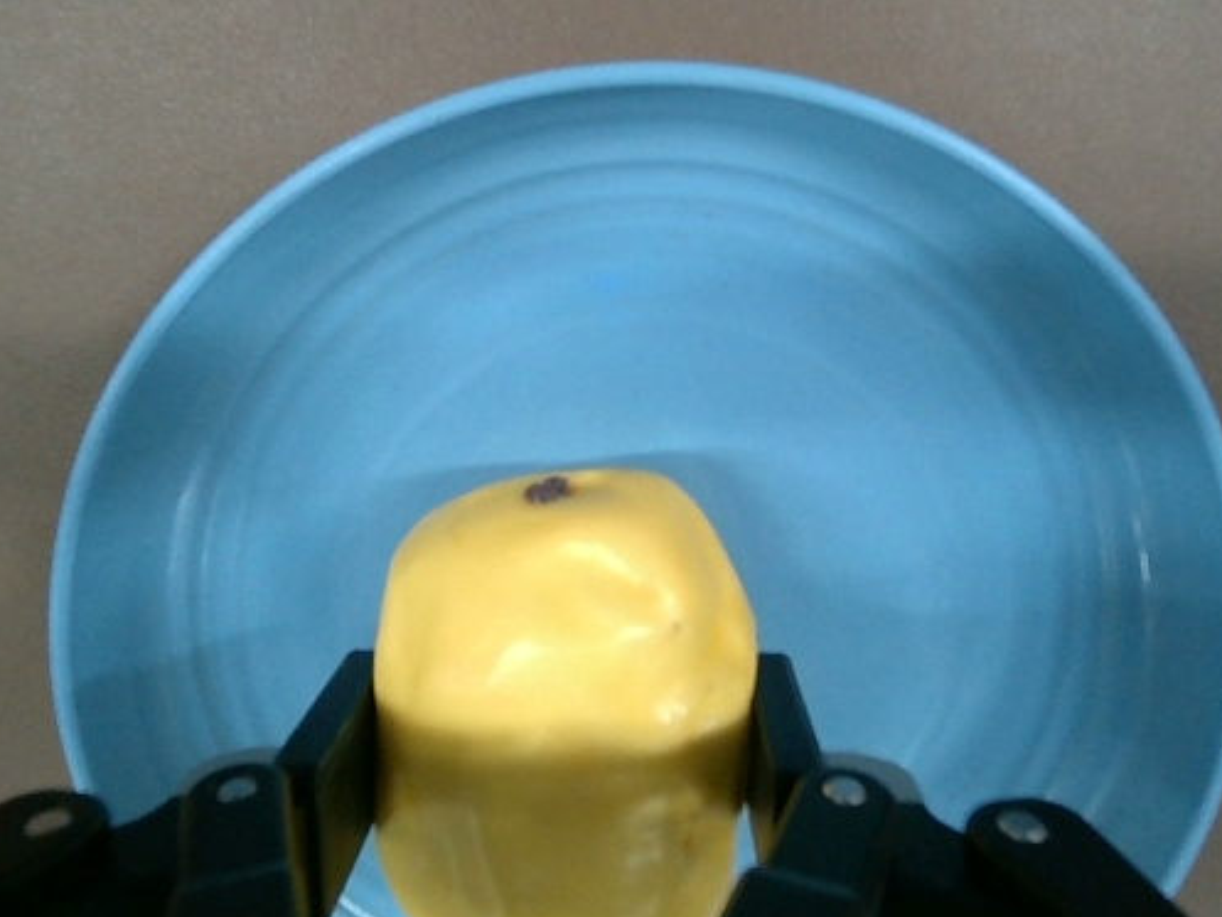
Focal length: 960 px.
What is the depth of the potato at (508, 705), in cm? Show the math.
Physical span ≈ 5.5 cm
Endpoints: (374, 705), (753, 705)
Span in the image = 753 - 374 = 379 px
Distance = focal length × physical span / span in the image = 960 × 5.5 / 379 = 13.9 cm
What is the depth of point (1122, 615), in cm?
17.0
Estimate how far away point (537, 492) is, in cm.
14.7
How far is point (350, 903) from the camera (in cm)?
18.3
